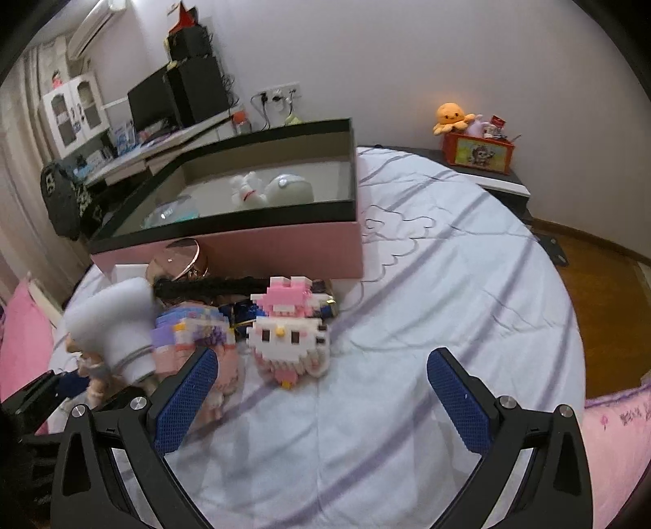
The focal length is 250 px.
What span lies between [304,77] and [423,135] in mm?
681

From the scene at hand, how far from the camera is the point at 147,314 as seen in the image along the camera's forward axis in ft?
0.337

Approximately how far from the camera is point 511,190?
775 millimetres

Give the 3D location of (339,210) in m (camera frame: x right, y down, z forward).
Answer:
(0.010, -0.039, 0.138)

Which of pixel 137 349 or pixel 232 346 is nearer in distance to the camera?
pixel 137 349

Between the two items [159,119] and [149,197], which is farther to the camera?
[159,119]

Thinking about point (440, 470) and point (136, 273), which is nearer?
point (440, 470)

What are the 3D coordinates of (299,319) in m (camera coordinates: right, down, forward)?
(-0.011, 0.020, 0.125)

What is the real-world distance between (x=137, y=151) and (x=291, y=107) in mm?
982

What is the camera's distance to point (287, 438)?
0.107 meters

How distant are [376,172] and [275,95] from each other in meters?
1.220

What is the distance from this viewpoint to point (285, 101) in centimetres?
109.5

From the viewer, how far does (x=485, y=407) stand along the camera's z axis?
0.060m

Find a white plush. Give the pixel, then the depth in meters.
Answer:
(246, 189), 0.185 meters

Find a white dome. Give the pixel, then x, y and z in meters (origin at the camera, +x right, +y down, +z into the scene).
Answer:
[291,187], at (-0.023, -0.071, 0.187)

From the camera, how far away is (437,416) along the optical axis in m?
0.100

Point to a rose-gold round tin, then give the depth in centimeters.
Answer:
(179,256), 14.4 centimeters

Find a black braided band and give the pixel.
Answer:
(208,287)

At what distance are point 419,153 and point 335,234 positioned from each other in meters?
1.182

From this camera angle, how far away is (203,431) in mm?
111

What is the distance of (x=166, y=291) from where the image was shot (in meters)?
0.120

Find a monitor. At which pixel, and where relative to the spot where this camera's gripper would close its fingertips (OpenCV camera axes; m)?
(151, 106), offset (-1.092, -1.150, 0.913)
